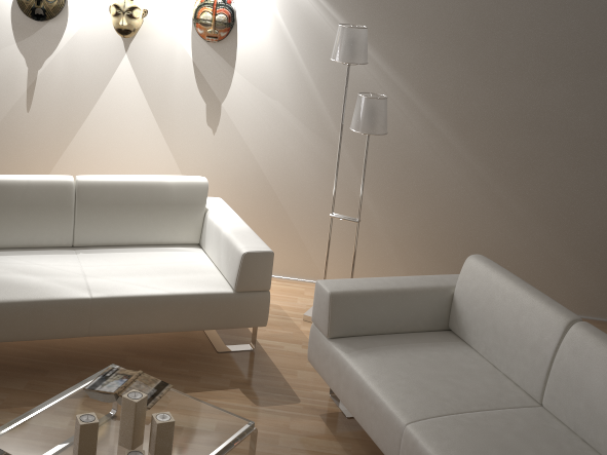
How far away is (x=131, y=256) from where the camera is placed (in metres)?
4.74

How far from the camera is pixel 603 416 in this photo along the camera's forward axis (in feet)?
11.4

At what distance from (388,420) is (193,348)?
4.66ft

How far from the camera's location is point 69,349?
460cm

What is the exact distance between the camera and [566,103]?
5401 millimetres

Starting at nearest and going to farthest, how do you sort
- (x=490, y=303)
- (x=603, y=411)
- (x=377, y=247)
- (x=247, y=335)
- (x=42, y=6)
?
1. (x=603, y=411)
2. (x=490, y=303)
3. (x=247, y=335)
4. (x=42, y=6)
5. (x=377, y=247)

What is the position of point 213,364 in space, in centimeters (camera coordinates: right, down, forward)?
(-45, 65, 464)

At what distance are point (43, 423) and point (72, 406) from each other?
157 mm

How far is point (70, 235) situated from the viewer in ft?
15.6

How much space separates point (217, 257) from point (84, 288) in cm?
74

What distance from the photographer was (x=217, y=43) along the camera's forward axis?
17.7 ft

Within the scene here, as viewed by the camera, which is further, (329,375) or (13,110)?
(13,110)

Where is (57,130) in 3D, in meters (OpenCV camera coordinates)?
(-1.54, -0.59, 5.60)

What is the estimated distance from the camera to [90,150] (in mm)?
5627

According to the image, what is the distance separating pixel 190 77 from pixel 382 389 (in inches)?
97.5

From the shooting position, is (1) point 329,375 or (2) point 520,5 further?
(2) point 520,5

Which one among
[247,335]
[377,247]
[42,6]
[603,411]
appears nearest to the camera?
[603,411]

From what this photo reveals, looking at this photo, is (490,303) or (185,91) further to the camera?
(185,91)

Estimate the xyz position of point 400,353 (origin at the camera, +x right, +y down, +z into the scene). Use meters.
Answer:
(0.41, 0.52, 4.06)

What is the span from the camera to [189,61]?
17.8 ft

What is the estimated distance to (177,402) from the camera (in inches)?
148

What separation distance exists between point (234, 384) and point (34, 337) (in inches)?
37.6

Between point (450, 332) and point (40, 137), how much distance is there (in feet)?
9.27
